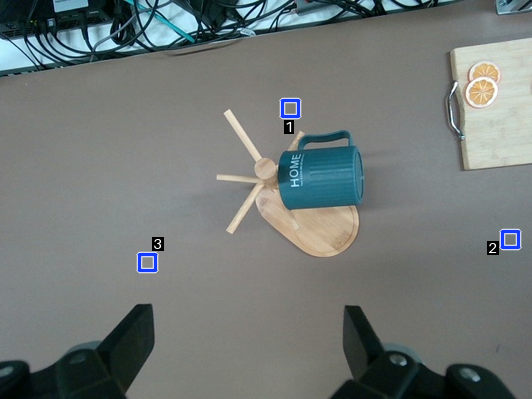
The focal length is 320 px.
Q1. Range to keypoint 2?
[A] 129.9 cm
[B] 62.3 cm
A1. [B]

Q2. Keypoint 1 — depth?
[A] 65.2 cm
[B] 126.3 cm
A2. [A]

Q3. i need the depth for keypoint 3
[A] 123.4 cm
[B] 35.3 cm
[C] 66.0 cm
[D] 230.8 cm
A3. [C]

